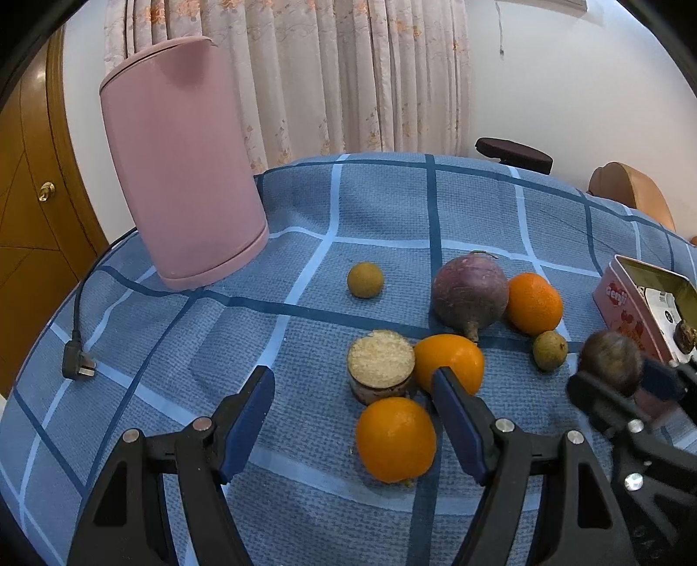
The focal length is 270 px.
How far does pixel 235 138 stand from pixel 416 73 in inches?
66.86

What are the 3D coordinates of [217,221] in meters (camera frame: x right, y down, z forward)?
(-0.116, -0.068, 0.205)

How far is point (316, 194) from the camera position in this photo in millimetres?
283

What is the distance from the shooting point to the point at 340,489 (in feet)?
0.338

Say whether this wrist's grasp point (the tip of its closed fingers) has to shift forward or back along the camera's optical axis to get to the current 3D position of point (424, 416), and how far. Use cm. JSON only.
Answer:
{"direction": "back", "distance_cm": 2.5}

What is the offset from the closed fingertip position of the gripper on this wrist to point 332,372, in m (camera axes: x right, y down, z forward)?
(-0.010, 0.008, 0.023)

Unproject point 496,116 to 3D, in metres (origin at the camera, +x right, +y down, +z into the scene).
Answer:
(1.296, -1.637, 1.701)

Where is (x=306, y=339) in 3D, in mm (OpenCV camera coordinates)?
(-29, 26, 171)

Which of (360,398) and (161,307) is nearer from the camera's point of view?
(360,398)

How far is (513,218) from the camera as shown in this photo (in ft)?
0.789

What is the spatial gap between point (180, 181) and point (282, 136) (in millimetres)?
880

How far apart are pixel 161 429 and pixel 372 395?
133mm

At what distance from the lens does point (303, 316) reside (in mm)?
185

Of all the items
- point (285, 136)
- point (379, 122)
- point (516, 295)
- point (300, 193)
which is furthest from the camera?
point (379, 122)

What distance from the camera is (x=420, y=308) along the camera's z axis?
0.187m

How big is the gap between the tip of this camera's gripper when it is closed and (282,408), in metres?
0.045

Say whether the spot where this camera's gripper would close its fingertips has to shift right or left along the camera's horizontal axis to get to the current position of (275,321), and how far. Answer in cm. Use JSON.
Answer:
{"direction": "left", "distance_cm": 5.3}

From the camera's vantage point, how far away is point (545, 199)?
9.17 inches

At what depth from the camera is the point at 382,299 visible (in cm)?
19.7

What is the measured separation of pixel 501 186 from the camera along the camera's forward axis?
0.245m

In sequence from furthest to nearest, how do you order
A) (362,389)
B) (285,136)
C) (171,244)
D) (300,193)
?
1. (285,136)
2. (300,193)
3. (171,244)
4. (362,389)

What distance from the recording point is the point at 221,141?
17.7 cm

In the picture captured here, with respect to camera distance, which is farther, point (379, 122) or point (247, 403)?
point (379, 122)

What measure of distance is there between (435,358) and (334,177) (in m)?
0.230

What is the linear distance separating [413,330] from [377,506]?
0.361ft

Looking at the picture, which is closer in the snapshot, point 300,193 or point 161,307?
point 161,307

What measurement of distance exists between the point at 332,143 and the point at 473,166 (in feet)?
3.282
